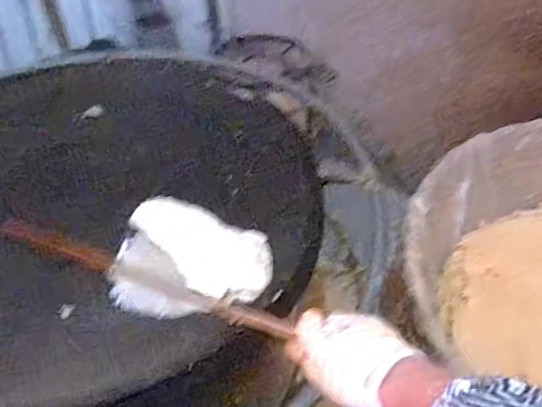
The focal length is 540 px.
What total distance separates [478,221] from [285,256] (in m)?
0.438

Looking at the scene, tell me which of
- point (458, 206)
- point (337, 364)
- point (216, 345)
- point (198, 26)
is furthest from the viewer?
point (198, 26)

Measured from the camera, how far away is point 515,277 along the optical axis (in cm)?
91.8

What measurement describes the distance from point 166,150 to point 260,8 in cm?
88.0

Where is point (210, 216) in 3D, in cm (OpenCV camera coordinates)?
(-7.2, 1.5, 63.7)

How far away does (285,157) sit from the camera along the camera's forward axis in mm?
797

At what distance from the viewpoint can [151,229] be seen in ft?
2.059

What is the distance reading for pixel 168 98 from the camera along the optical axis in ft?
2.897

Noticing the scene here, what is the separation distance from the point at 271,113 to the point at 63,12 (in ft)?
4.006

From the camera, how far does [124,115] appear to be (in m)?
0.855

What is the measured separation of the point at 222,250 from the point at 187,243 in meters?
0.043

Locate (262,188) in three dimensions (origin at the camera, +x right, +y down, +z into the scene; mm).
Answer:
(-13, -22, 799)

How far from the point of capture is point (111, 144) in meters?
0.844

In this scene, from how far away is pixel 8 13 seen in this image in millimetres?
1594

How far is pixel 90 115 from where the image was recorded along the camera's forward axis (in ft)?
2.746

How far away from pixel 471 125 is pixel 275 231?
2.326ft

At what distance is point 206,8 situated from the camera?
4.728ft

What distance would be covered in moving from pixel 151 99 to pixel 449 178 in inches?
19.55

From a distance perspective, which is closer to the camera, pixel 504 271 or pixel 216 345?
pixel 216 345

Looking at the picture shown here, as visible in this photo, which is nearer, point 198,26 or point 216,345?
point 216,345

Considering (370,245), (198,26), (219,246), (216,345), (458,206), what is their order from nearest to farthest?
(216,345) < (219,246) < (370,245) < (458,206) < (198,26)

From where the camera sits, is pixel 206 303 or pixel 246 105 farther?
pixel 246 105

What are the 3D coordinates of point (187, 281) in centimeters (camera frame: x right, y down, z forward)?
(-9.0, 8.4, 57.6)
